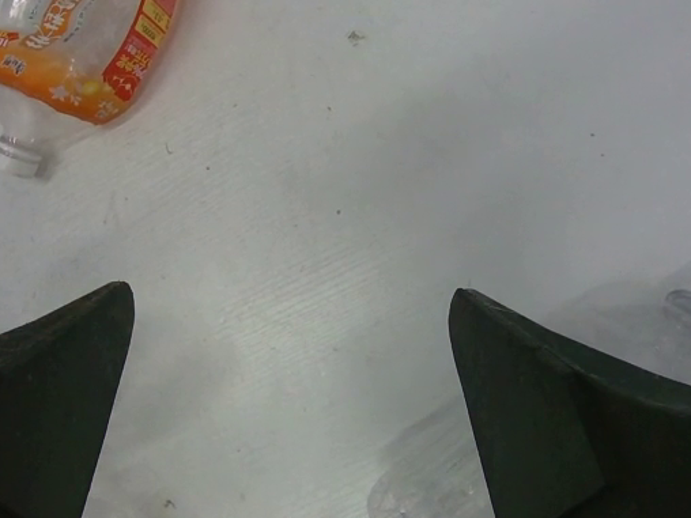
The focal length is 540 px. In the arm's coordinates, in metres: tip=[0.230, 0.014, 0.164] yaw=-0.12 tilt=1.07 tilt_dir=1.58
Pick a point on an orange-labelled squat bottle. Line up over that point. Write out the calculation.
Orange-labelled squat bottle: at (74, 10)
Going straight down, the gripper lands at: (362, 316)
Gap right in the image ~ -0.172 m
Gap up in the image ~ 0.191 m
Image right, in the arm's axes = (cos(yaw), sin(yaw)) = (cos(-0.12), sin(-0.12)) = (0.993, -0.120)
Image up, in the arm's axes = (-sin(yaw), cos(yaw)) = (0.120, 0.993)
Move = gap right * image right + gap up * image up = -0.172 * (0.993, -0.120) + 0.191 * (0.120, 0.993) = (-0.148, 0.210) m
Goal = tip + move = (0.230, 0.014) + (-0.148, 0.210) = (0.082, 0.224) m
Length of the move = sqrt((-0.148)**2 + 0.210**2) = 0.257 m
Lined up already (within 0.02 m)? 0.257 >= 0.02, so no
